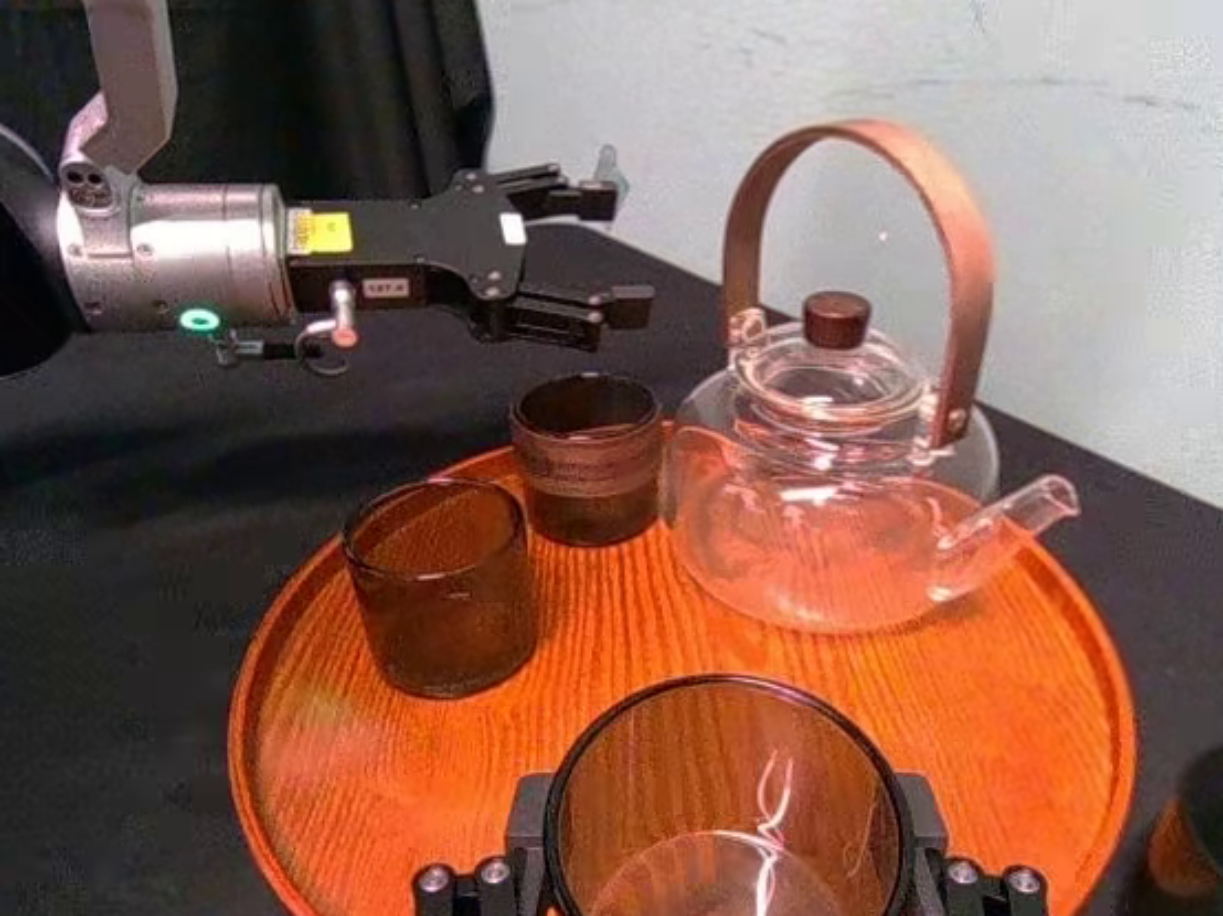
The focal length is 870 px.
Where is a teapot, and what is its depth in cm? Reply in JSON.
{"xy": [815, 508], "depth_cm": 32.9}
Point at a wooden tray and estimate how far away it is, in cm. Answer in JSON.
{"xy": [365, 782], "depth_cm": 29.9}
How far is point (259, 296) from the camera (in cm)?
35.5
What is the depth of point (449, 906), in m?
0.148
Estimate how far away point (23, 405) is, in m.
0.558
